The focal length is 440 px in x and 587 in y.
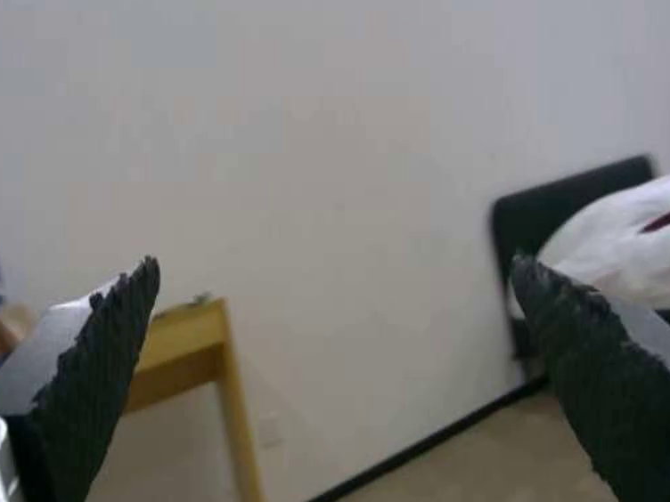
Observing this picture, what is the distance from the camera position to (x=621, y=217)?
85.37 inches

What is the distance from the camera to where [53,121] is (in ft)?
5.157

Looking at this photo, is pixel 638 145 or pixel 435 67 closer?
pixel 435 67

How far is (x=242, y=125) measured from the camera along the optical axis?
1.862m

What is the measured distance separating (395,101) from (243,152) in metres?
0.789

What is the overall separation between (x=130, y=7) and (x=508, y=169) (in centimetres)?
193.8

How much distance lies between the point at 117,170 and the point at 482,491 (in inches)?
66.78

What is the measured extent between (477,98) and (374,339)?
3.715 feet

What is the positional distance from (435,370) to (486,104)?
3.621ft

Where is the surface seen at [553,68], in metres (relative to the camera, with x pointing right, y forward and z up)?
(1.240, 2.601, 0.782)

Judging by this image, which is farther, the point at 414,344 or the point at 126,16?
the point at 414,344

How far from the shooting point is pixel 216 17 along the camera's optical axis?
183.9 centimetres

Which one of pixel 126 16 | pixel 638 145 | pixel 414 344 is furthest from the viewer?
pixel 638 145

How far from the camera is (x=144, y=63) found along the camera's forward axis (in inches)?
67.39

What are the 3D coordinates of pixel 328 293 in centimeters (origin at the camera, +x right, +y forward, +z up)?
(-3.5, 196.3, -14.4)

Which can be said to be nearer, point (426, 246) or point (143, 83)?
point (143, 83)

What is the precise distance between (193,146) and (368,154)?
811 millimetres

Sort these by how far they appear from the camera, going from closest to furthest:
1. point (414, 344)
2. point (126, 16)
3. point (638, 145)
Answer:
1. point (126, 16)
2. point (414, 344)
3. point (638, 145)

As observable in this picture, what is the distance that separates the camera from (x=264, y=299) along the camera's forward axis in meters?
1.847

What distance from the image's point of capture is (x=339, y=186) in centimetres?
202.6

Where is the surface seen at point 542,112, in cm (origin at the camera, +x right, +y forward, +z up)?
(115.5, 254.7, 58.2)

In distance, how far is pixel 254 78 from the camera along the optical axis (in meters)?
1.892

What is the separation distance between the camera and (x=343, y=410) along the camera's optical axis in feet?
6.339
